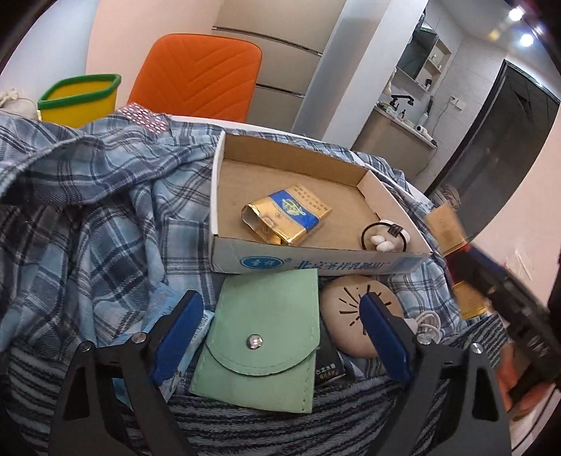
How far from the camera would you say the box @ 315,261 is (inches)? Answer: Its depth is about 6.5 in.
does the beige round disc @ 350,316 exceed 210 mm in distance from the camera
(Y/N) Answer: N
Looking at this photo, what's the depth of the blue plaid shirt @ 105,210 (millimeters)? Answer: Looks like 136 mm.
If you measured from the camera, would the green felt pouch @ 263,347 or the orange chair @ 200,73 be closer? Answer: The green felt pouch is nearer.
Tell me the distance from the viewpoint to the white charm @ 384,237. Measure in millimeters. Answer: I'd estimate 239 mm.
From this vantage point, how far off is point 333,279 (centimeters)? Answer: It's 18.9 cm away.
